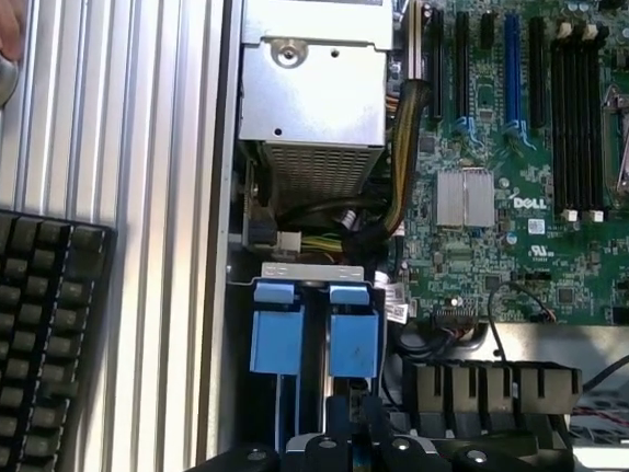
Question: Please report how much more distance separates the camera from the black keyboard at pixel x=31, y=349 than from point x=209, y=315.
Answer: ~125 millimeters

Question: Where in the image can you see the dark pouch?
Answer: No dark pouch in view

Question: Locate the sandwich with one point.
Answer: Not found

